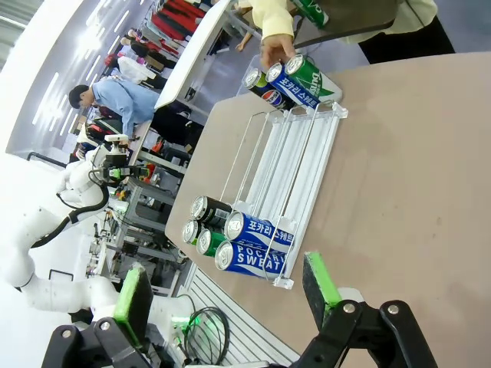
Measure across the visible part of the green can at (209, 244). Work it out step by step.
Physical span ≈ 4.8 cm
Edges: (206, 256), (214, 232)
Span in pixels = sqrt((214 - 206)^2 + (256 - 232)^2) = 25 px
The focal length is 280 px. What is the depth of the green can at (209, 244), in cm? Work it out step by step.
Depth = focal length * physical span / span in pixels = 280 * 4.8 / 25 = 53.8 cm
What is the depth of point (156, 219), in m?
2.767
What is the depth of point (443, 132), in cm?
35.9
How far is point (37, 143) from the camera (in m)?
3.667
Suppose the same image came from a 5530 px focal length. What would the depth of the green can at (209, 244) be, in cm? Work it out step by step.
Depth = focal length * physical span / span in pixels = 5530 * 4.8 / 25 = 1061.8 cm
